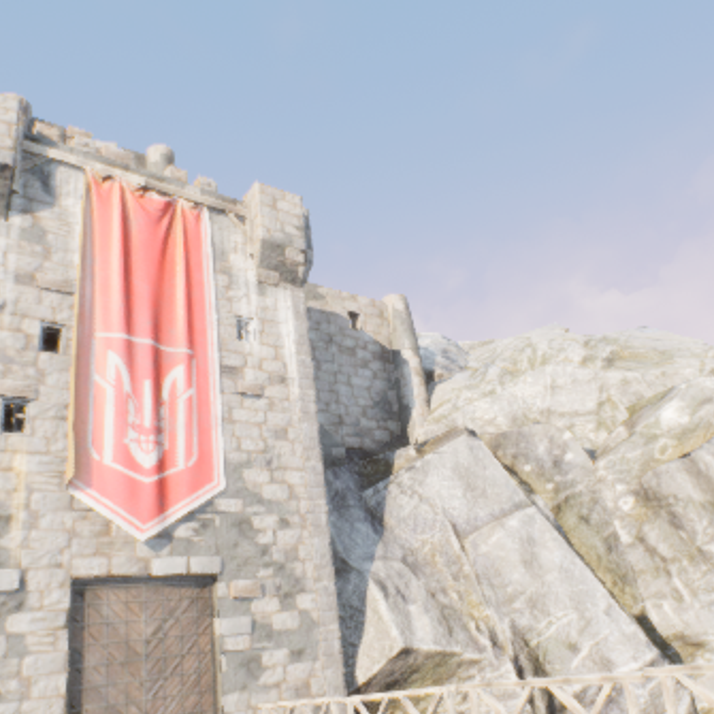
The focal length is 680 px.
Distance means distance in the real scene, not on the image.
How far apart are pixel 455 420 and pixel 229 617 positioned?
11572 millimetres

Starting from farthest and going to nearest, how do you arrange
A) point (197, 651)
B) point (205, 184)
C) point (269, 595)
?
point (205, 184) → point (269, 595) → point (197, 651)

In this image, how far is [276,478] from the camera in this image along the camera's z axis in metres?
16.7

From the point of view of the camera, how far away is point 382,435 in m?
23.3

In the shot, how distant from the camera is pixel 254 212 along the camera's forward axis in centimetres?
1956

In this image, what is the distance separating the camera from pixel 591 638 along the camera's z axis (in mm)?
17245

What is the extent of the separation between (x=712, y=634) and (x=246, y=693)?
39.5 ft

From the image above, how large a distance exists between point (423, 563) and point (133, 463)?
8.63m

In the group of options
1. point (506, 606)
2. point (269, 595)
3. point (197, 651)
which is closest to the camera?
point (197, 651)

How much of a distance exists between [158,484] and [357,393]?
32.2 ft

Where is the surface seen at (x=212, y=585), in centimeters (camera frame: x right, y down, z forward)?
(-315, 505, 1487)

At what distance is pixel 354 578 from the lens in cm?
1792

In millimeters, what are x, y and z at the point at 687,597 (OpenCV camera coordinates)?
(9107, 6663, 17981)

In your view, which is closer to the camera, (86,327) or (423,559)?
(86,327)

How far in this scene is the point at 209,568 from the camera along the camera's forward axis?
14.7m

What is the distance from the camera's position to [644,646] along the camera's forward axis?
16941 mm

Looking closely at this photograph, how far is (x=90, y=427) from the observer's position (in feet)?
47.6

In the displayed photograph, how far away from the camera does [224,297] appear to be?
18.1 m

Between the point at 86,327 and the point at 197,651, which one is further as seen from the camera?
the point at 86,327

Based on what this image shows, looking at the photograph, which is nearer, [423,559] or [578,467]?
[423,559]

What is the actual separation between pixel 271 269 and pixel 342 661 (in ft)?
34.0

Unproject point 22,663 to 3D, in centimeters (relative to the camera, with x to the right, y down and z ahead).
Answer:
(-593, 550, 1213)

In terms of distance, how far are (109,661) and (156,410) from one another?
523 cm
